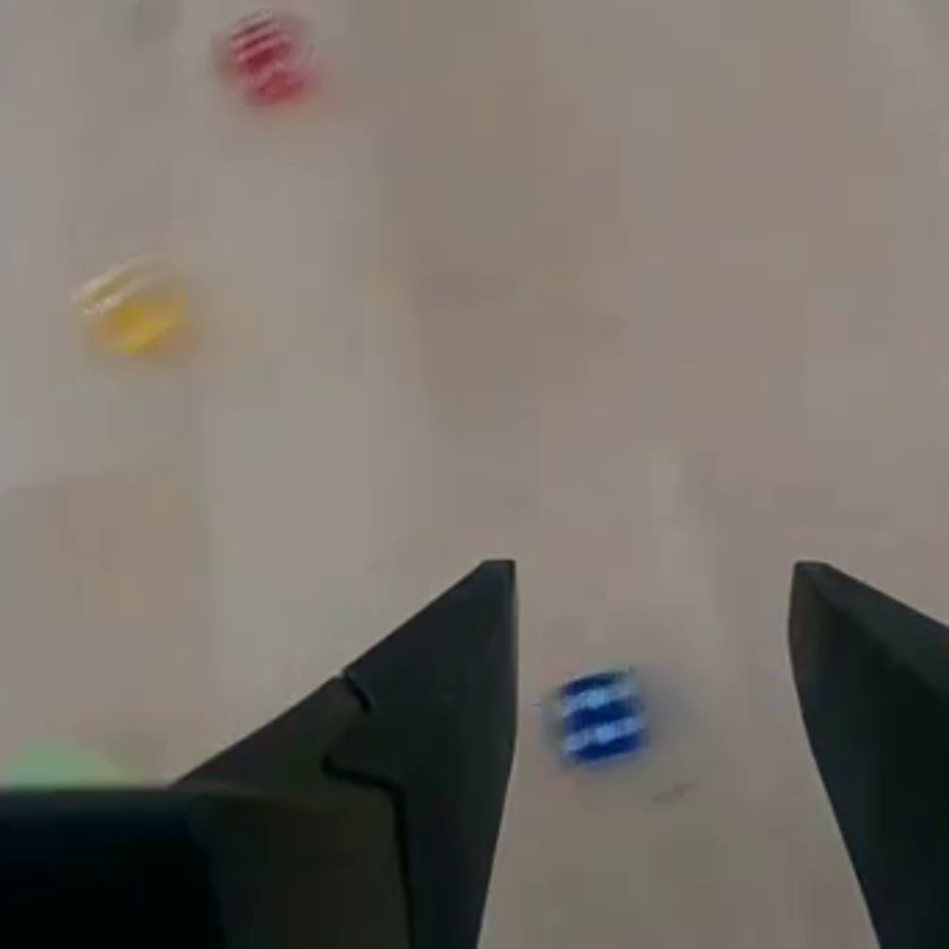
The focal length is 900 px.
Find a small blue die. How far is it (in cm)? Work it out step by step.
Pixel: (594, 721)
Edge pixels: (600, 674), (605, 762)
Size in pixels = √((605 − 600)² + (762 − 674)²) = 88 px
Physical size ≈ 1.5 cm
Depth = focal length × physical size / size in pixels = 900 × 1.5 / 88 = 15.3 cm
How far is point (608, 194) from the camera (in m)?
0.206
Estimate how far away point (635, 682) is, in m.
0.167
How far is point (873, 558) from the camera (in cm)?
17.4
